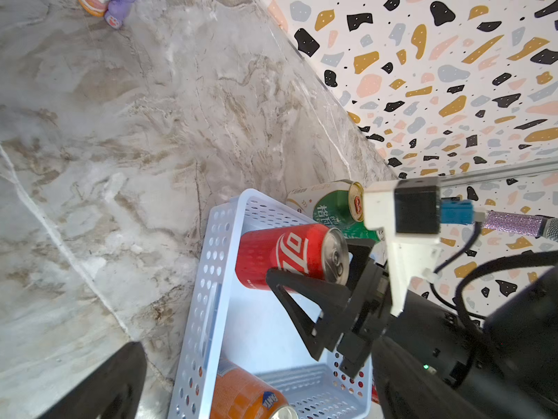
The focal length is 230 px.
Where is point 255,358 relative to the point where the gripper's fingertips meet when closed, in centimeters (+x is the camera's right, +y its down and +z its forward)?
(-2.6, 14.3, 23.1)

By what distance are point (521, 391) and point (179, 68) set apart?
1.277ft

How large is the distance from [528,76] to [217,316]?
683mm

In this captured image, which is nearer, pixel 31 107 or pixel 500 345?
pixel 500 345

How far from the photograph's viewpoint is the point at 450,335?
175 millimetres

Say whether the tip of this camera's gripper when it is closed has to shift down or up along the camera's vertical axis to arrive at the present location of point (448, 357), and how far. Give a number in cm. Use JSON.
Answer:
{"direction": "down", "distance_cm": 4.0}

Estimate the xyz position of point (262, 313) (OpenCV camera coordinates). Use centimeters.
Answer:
(-2.6, 14.4, 34.1)

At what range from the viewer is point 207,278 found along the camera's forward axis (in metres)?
0.25

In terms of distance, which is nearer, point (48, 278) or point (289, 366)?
point (48, 278)

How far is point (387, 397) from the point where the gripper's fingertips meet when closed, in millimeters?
49

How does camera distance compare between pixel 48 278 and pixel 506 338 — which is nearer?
pixel 506 338

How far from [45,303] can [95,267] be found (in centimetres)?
4.1

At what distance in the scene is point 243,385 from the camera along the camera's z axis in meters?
0.22

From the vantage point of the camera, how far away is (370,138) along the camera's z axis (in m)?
0.70

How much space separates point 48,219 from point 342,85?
1.838ft

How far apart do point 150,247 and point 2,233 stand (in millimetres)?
109

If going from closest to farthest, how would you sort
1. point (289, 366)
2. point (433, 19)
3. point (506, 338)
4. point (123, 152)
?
point (506, 338), point (123, 152), point (289, 366), point (433, 19)

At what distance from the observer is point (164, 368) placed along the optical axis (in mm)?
236

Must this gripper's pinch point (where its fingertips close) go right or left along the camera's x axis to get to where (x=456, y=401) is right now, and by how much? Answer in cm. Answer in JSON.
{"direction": "right", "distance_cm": 5.5}

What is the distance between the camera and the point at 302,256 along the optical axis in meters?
0.21

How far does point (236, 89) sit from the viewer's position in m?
0.34

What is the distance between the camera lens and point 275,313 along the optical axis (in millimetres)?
360

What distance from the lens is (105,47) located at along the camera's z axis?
223 millimetres

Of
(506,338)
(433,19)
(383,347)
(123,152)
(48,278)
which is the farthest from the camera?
(433,19)

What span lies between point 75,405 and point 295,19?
0.52m

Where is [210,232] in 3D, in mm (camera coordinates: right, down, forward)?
(-82, 26, 272)

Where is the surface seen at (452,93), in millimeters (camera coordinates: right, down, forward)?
(367, -231, 547)
